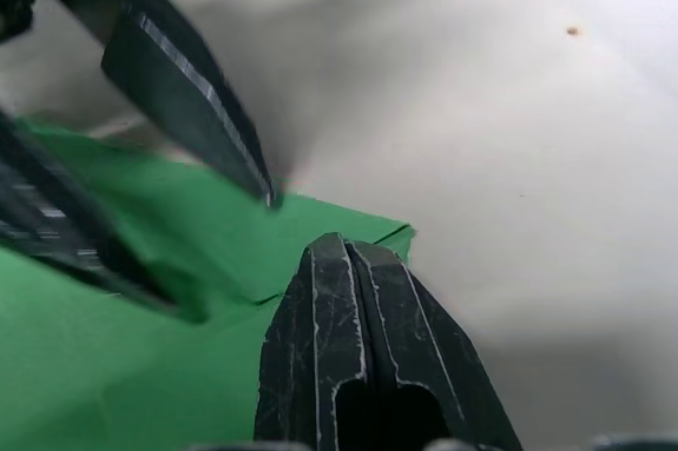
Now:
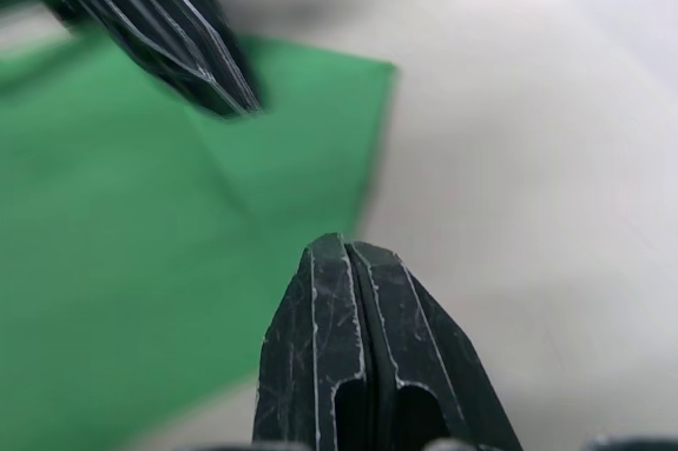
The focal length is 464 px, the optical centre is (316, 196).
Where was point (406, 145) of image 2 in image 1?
hidden
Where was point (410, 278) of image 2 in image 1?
on the gripper
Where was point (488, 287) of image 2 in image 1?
out of view
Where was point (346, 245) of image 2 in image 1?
on the gripper
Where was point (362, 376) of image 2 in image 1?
on the gripper
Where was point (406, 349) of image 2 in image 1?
on the gripper
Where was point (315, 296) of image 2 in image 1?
on the gripper
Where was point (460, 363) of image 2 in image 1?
on the gripper
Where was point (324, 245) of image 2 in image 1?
on the gripper
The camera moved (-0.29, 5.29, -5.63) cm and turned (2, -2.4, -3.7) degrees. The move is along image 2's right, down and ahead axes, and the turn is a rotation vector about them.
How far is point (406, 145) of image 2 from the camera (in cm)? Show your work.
Same point in image 1: hidden, so can't triangulate
Estimated depth ≈ 13.8 cm
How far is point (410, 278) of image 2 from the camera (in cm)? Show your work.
Same point in image 1: it moves with the camera, so can't triangulate
Estimated depth ≈ 7.5 cm
